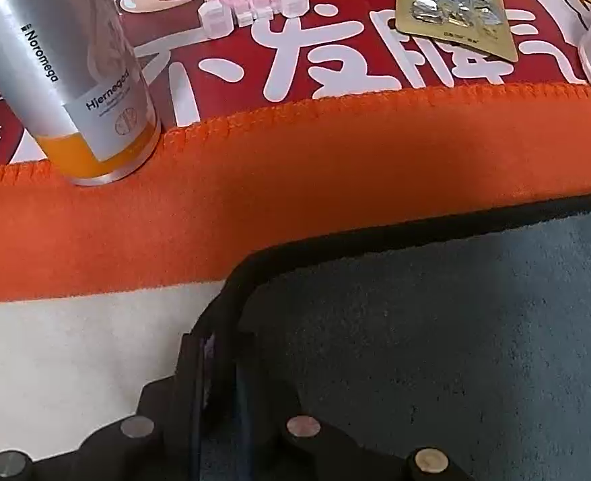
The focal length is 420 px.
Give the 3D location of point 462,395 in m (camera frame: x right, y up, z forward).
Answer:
(0.052, -0.045, 0.112)

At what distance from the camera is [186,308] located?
13.9 cm

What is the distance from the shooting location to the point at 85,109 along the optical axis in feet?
0.413

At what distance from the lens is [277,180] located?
0.160m

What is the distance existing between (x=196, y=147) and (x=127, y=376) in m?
0.096

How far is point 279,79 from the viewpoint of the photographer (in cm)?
18.3

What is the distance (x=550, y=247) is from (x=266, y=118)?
0.414 ft

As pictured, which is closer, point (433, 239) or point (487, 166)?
point (433, 239)

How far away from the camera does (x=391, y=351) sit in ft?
0.389

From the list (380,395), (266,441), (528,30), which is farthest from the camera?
(528,30)

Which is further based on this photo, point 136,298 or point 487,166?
point 487,166

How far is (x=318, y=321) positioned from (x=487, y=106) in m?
0.136

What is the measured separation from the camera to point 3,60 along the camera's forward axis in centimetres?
9.9

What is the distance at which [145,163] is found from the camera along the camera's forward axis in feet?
0.535

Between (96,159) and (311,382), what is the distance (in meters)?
0.113

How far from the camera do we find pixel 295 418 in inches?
3.13

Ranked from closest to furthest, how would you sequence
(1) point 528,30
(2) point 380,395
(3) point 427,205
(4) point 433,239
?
(2) point 380,395, (4) point 433,239, (3) point 427,205, (1) point 528,30

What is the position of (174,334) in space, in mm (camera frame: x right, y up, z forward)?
(-41, -32, 135)

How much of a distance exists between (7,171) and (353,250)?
0.535 ft

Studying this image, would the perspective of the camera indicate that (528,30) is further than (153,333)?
Yes

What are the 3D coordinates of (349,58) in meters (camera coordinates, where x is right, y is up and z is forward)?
(0.029, 0.088, 0.190)

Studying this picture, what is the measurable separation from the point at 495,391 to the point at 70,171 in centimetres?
17.4

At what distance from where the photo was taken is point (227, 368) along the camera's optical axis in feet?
0.358
